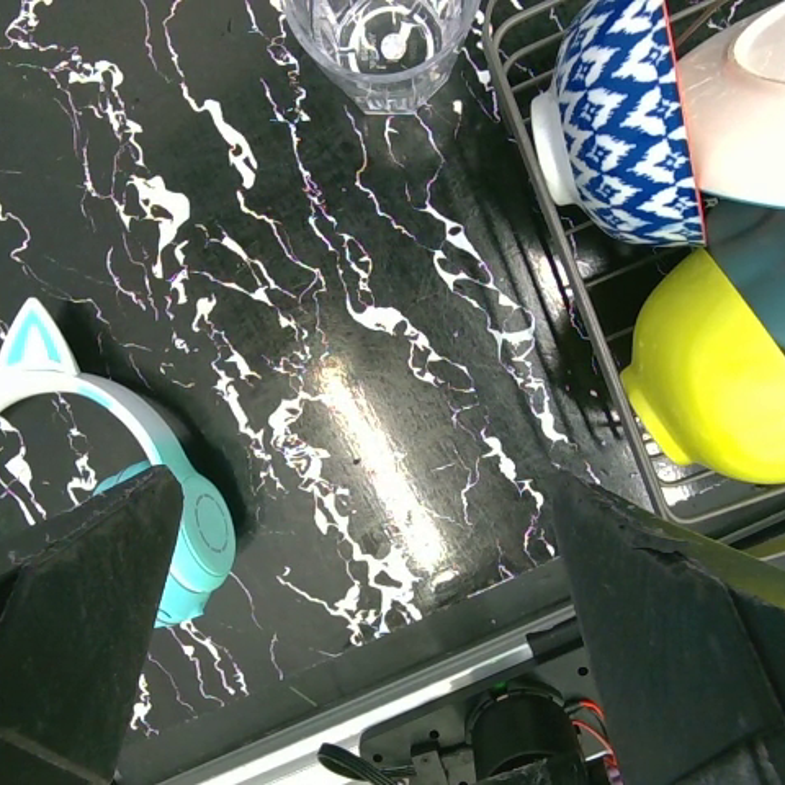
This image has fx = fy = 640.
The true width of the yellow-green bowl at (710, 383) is 9.1 centimeters.
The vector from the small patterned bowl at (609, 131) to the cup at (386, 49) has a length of 16.3 centimeters.
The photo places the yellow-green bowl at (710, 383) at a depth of 24.8 centimeters.
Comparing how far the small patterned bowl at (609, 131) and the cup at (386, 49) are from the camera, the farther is the cup.
